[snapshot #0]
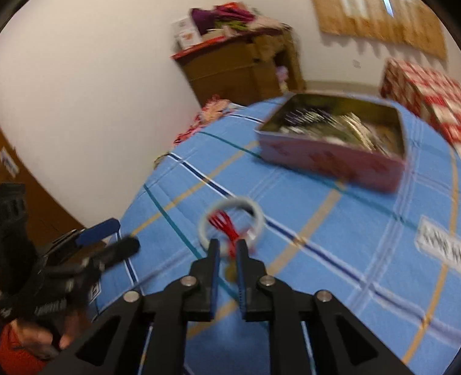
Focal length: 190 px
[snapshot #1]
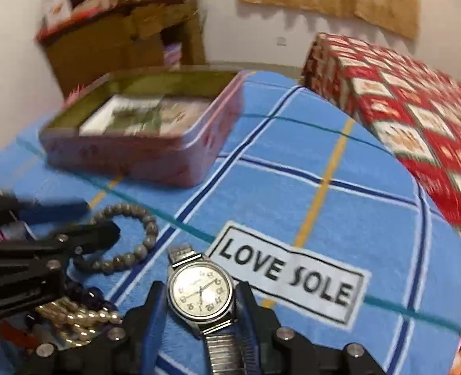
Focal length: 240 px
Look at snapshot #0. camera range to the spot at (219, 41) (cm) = 89
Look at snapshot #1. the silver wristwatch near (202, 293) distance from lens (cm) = 11
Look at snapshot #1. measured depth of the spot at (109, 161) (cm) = 19
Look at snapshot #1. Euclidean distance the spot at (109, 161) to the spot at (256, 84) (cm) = 22
